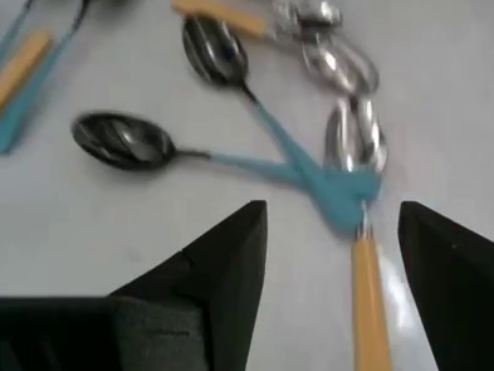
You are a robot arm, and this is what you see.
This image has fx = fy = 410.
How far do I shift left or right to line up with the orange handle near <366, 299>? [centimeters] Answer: Close to 2.9 centimeters right.
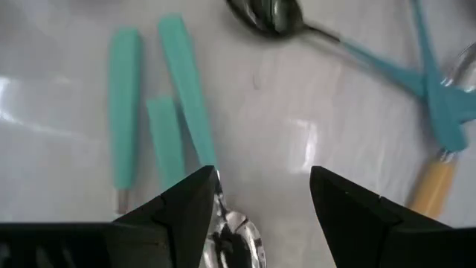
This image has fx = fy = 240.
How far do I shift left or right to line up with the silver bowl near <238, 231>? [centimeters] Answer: Close to 1.2 centimeters left.
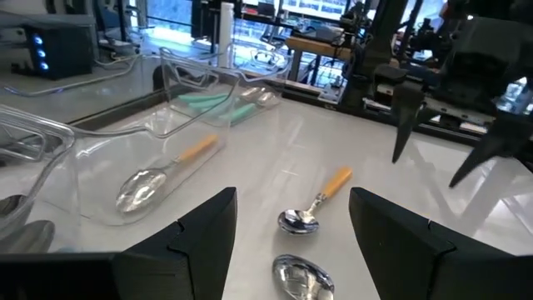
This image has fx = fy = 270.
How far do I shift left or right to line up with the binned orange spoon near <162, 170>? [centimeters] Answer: Close to 14.6 centimeters left.
